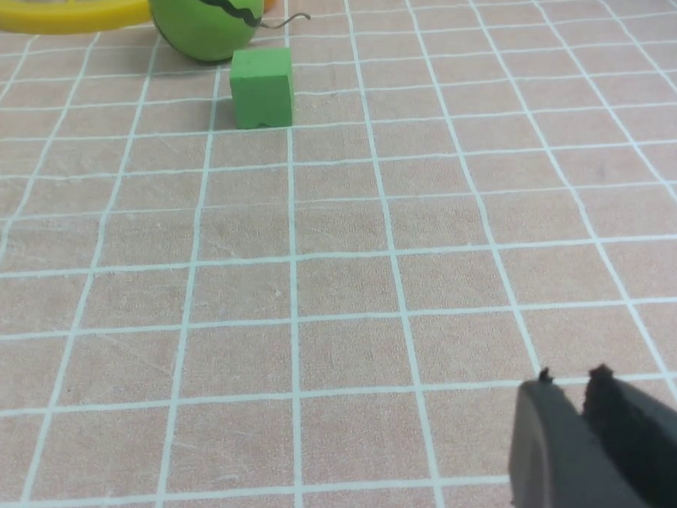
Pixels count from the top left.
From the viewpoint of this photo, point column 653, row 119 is 41.9 cm away.
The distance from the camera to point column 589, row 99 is 43.8 cm.
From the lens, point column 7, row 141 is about 41.7 cm away.
